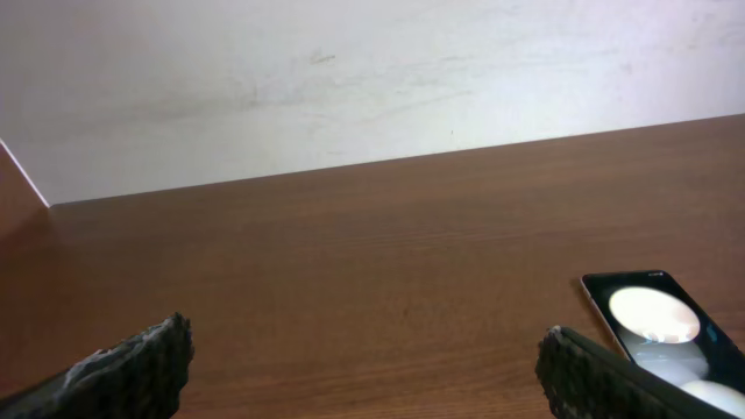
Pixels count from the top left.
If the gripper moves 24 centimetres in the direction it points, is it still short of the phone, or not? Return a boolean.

false

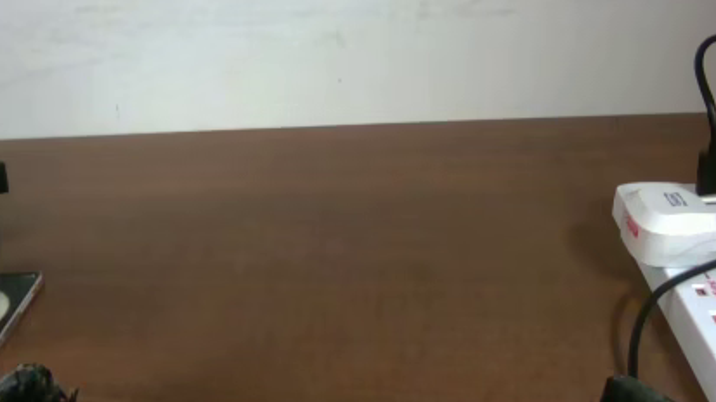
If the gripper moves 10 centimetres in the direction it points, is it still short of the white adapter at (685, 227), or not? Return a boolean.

true

